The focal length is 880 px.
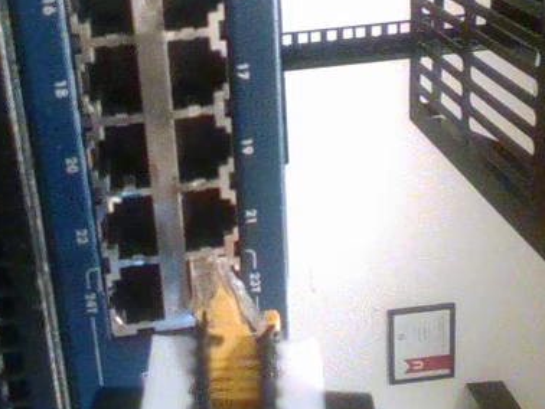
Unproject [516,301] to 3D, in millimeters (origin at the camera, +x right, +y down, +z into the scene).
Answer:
(859, 341, 3152)

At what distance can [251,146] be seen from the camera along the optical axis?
156 millimetres

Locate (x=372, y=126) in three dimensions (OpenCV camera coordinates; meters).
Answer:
(0.339, -0.266, 2.973)

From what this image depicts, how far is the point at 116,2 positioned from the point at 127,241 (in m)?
0.04

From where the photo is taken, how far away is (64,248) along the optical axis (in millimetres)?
157

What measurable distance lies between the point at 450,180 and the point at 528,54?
104.92 inches

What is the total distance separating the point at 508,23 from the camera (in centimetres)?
42.3

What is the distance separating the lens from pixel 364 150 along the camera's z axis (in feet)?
9.82

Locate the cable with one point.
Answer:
(234, 365)

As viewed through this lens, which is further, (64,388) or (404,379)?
(404,379)

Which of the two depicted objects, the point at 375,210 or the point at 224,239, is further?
the point at 375,210

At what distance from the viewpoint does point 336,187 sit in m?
3.02

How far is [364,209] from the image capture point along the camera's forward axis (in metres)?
3.04

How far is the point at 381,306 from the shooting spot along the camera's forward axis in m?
3.13

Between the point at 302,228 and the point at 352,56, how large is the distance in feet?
7.20

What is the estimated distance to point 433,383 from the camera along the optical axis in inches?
126.11

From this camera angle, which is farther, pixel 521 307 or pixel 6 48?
pixel 521 307

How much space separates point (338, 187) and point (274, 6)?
2.88 metres
